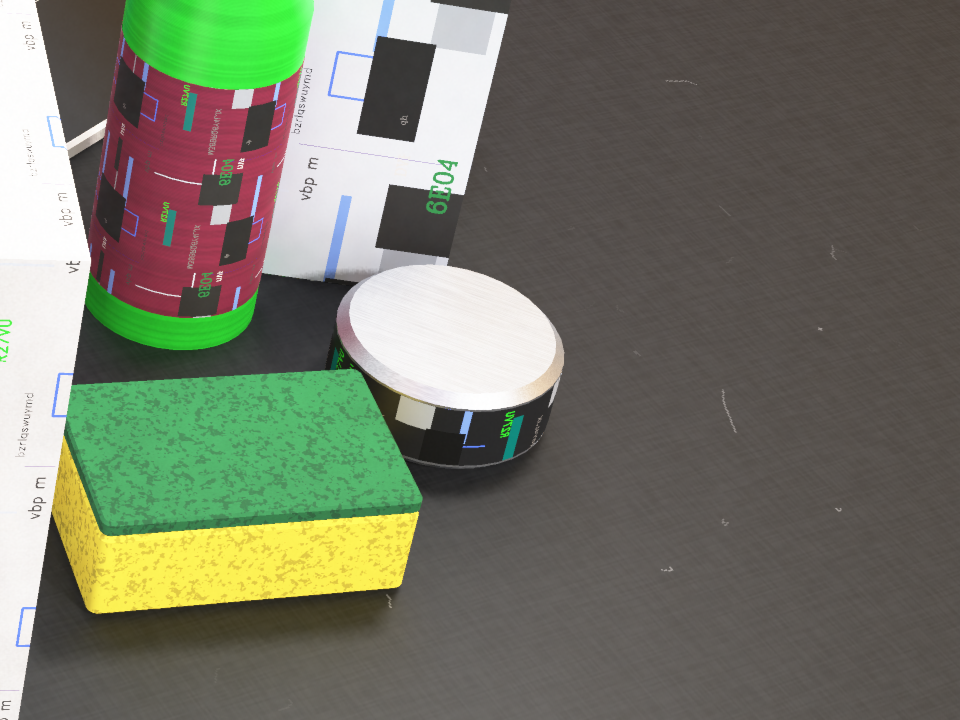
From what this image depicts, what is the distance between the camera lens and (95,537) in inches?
39.71

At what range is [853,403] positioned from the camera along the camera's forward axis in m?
1.21

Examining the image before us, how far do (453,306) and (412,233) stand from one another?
0.05m

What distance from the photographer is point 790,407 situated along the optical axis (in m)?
1.20

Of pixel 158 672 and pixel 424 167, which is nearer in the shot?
pixel 158 672

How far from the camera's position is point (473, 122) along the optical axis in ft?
3.80

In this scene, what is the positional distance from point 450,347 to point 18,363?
424mm

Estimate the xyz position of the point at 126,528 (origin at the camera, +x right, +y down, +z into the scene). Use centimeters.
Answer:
(-11.4, 5.4, 100.3)

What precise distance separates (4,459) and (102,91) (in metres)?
0.55

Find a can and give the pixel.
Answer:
(450, 362)

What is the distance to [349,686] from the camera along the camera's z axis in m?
1.02

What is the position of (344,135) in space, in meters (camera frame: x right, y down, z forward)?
(-0.051, -0.084, 1.158)

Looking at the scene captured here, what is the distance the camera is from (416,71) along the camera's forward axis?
44.99 inches

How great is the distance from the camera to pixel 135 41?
108.4 centimetres

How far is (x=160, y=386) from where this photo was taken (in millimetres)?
1061

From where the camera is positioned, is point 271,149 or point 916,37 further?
point 916,37

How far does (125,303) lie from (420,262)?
0.401ft

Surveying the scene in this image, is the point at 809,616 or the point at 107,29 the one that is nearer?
the point at 809,616
